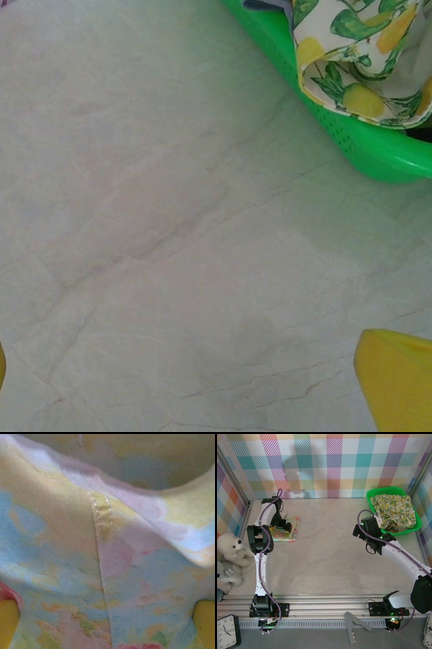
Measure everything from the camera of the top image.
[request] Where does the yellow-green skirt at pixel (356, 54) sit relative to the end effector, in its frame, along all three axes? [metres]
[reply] 0.078 m right / 0.069 m up / 0.101 m forward
